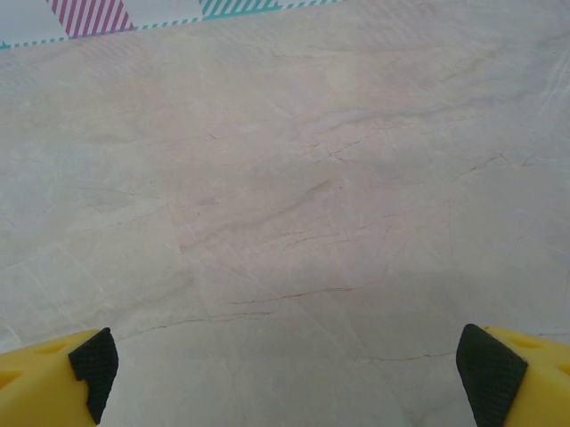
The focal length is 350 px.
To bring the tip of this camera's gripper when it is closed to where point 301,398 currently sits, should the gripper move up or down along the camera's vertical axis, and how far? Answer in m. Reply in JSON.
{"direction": "down", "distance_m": 0.040}

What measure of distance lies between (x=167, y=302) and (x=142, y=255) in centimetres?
3.6

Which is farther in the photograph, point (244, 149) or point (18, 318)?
point (244, 149)

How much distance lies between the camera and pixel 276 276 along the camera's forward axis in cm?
17.9

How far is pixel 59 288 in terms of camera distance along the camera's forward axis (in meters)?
0.194

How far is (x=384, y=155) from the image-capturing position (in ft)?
0.715

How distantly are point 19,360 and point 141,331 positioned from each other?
0.338ft

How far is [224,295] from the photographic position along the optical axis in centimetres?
17.6

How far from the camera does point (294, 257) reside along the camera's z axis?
18.3cm

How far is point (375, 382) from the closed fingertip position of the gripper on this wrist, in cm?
7.1

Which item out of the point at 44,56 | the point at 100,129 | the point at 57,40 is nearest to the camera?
the point at 100,129

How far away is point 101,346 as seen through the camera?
0.087 meters

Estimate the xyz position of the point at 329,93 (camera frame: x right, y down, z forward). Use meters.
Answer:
(0.037, -0.091, 0.264)

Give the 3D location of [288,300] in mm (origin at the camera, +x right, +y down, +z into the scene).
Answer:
(4, 41, 170)

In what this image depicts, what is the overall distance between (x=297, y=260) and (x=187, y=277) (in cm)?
5.9

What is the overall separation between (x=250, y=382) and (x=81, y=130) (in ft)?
0.808

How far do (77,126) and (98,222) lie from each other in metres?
0.118

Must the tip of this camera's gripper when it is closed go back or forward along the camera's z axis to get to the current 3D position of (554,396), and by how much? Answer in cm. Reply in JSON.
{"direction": "back", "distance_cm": 3.1}

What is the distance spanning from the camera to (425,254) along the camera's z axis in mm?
173

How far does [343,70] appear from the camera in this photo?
27.9 centimetres

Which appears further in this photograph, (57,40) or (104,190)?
(57,40)

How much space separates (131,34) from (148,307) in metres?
0.340

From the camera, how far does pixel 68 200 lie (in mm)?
236

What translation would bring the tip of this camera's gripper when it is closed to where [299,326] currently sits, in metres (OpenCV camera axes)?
(0.007, 0.016, 0.068)

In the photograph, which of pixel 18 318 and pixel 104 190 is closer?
pixel 18 318

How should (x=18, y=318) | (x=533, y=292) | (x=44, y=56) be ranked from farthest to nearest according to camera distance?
(x=44, y=56), (x=18, y=318), (x=533, y=292)

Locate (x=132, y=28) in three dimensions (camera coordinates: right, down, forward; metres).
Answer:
(-0.174, -0.218, 0.407)
